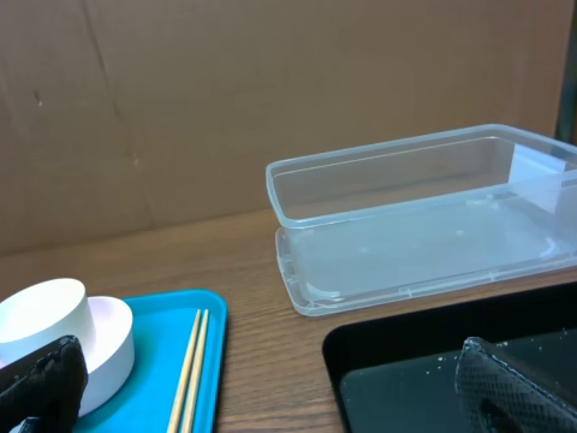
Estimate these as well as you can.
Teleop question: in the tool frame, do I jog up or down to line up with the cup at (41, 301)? Down
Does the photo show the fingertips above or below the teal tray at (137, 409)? Above
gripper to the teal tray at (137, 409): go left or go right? Left
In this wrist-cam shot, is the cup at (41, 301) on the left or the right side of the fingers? Left
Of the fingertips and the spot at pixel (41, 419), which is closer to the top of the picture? The fingertips
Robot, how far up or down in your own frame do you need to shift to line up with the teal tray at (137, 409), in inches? Down 8.0 in
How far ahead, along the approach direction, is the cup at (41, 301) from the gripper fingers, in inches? Approximately 7.7 in
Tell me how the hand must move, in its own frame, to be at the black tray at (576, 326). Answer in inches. Right 10.0 in, down 5.8 in, forward 7.3 in
